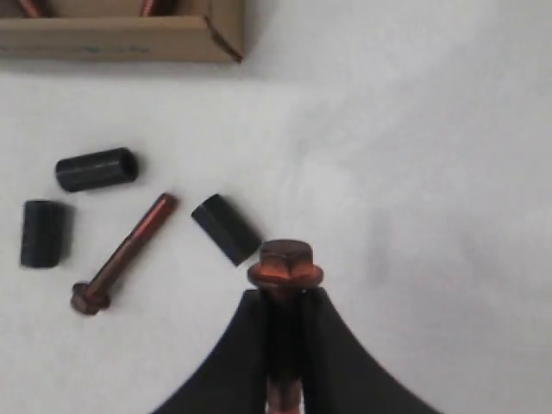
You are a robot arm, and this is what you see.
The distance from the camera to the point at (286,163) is 0.194 meters.
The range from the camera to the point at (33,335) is 0.220 meters.
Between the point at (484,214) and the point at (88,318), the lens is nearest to the point at (484,214).
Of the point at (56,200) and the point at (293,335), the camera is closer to the point at (293,335).
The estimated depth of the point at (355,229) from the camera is 0.193 meters.
